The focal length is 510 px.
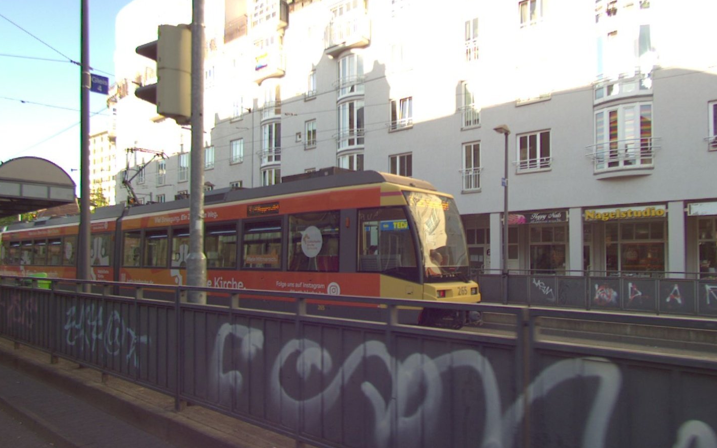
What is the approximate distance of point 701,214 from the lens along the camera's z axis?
1677cm

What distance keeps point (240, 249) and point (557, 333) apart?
24.4 ft

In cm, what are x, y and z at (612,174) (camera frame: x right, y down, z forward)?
(910, -171, 1819)

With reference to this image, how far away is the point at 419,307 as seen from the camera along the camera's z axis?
9305 mm

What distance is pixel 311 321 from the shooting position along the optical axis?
10.7m

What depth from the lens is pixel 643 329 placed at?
8935 millimetres

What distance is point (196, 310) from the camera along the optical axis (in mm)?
13722

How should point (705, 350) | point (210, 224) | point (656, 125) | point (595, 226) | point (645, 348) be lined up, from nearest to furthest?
point (705, 350) → point (645, 348) → point (210, 224) → point (656, 125) → point (595, 226)

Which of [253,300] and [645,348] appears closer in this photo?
[645,348]

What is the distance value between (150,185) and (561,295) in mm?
36557

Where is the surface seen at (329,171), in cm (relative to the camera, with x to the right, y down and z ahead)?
(-63, -111, 1111)

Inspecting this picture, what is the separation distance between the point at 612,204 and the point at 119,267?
1754cm

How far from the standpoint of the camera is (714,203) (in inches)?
650

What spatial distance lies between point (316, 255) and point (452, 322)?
3.15 meters

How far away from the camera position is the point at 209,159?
118 ft

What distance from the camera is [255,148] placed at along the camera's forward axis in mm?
32364

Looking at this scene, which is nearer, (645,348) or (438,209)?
(645,348)

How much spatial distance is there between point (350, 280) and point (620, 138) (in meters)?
13.0

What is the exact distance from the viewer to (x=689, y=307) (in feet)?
33.4

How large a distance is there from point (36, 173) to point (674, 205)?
18.3 meters

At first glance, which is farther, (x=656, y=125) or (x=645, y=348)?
(x=656, y=125)

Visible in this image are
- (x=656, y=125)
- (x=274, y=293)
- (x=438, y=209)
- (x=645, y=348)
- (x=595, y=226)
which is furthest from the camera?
(x=595, y=226)

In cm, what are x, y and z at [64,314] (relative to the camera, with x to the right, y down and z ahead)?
(-322, 97, 553)
